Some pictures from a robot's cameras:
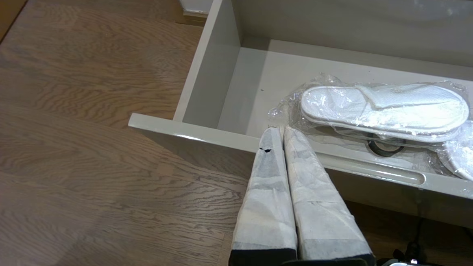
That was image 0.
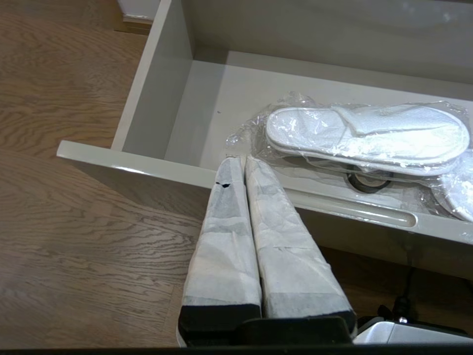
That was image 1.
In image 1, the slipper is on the right.
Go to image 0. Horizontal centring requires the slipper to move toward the left.
